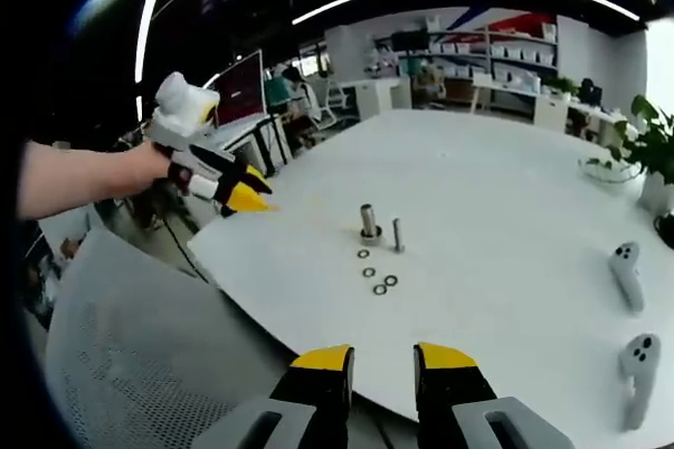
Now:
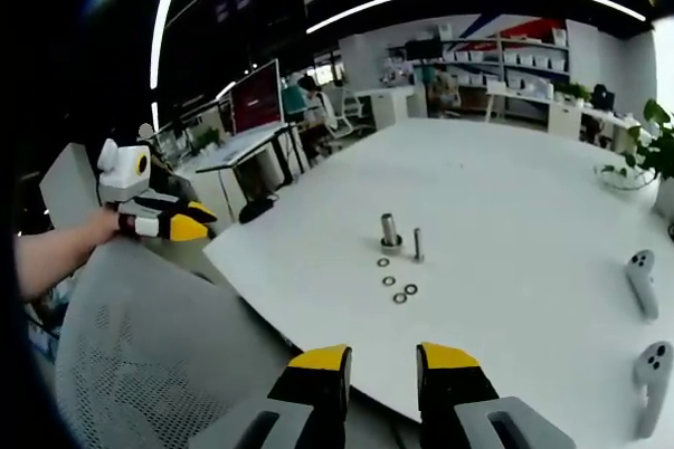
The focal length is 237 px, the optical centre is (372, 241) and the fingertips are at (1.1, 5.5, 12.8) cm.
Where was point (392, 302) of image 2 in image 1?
[372, 293]
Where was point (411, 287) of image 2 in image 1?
[391, 278]
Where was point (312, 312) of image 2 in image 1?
[294, 306]
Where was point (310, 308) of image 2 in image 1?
[292, 302]
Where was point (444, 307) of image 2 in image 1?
[425, 299]
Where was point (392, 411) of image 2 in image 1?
[385, 409]
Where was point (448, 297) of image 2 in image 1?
[430, 289]
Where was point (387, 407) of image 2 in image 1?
[378, 404]
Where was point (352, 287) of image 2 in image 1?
[333, 280]
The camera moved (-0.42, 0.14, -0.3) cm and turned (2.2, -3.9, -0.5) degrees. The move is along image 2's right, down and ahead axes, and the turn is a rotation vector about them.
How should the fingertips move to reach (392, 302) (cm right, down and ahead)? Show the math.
Match in image 1: (372, 293)
Lens distortion: small
Corrected for the turn = (372, 293) rotated by (-2.2, 3.9, 0.5) degrees = (388, 303)
Parallax in x = 388 - 392 = -4 px, too small to triangulate
Depth by eye ≈ 31.2 cm
Right of the camera = (x - centre x) × depth / focal length = (392 - 372) × 31.2 / 237 = 2.6 cm
Down from the camera = (y - centre y) × depth / focal length = (302 - 241) × 31.2 / 237 = 8.0 cm
Offset = (right, down, depth) - fingertips = (2.6, 8.0, 31.2) - (1.1, 5.5, 12.8) = (1.5, 2.5, 18.4) cm
Would the fingertips close on that exact spot? no
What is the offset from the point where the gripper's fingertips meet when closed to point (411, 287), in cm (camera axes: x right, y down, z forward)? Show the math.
Match in image 1: (391, 278)
Lens distortion: small
Corrected for the turn = (391, 278) rotated by (-2.2, 3.9, 0.5) degrees = (407, 288)
Parallax in x = 407 - 411 = -4 px, too small to triangulate
Depth by eye ≈ 32.5 cm
Right of the camera = (x - centre x) × depth / focal length = (411 - 372) × 32.5 / 237 = 5.3 cm
Down from the camera = (y - centre y) × depth / focal length = (287 - 241) × 32.5 / 237 = 6.3 cm
Offset = (right, down, depth) - fingertips = (5.3, 6.3, 32.5) - (1.1, 5.5, 12.8) = (4.2, 0.8, 19.7) cm
Would the fingertips close on that exact spot? no
